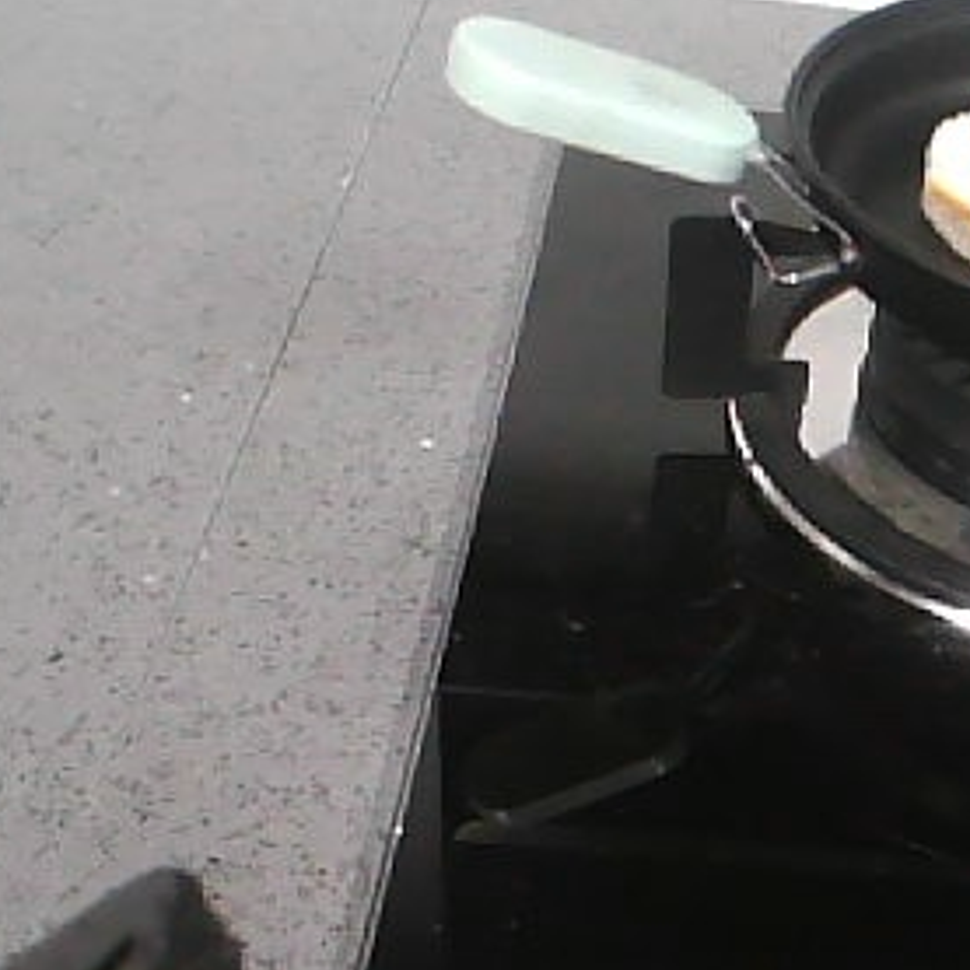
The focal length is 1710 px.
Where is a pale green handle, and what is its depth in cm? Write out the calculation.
Location: (569, 89)
Endpoints: (450, 53), (757, 150)
Size in the image = √((757 − 450)² + (150 − 53)²) = 322 px
True size ≈ 6.3 cm
Distance from the camera = focal length × true size ÷ size in the image = 1710 × 6.3 ÷ 322 = 33.5 cm
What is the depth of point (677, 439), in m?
0.438
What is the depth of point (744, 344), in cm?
41.6
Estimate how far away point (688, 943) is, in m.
0.322
